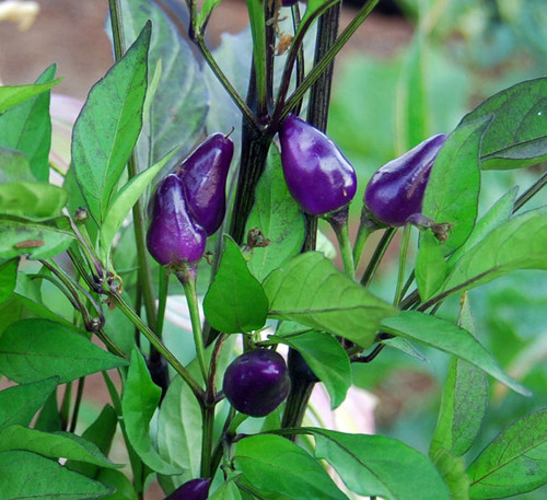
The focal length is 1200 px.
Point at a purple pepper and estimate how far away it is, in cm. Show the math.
Position in the image: (315, 167)
Endpoints: (287, 116), (338, 209)
Apparent size = √((338 − 287)² + (209 − 116)²) = 106 px
True size ≈ 2.5 cm
Distance = focal length × true size / apparent size = 1200 × 2.5 / 106 = 28.3 cm
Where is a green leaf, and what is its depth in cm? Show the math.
Position in the image: (111, 127)
Endpoints: (91, 214), (148, 24)
Apparent size = √((148 − 91)² + (214 − 24)²) = 198 px
True size ≈ 4.6 cm
Distance = focal length × true size / apparent size = 1200 × 4.6 / 198 = 27.9 cm
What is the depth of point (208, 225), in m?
0.295
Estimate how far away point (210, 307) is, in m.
0.269
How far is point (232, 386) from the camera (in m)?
0.277
